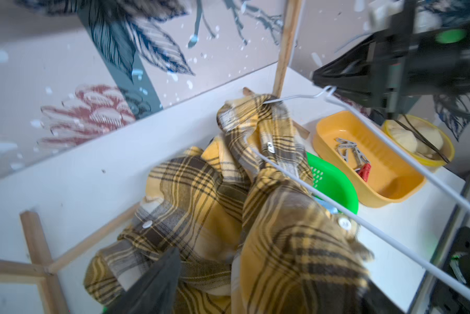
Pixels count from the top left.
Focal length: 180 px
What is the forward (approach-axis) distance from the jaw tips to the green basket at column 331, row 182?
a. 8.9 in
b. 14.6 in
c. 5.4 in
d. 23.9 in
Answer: a
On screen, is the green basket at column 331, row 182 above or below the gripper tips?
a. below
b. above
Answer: b
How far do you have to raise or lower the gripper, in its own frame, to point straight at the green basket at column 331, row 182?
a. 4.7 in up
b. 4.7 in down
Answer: b
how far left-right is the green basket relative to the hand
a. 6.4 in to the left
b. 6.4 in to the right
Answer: b
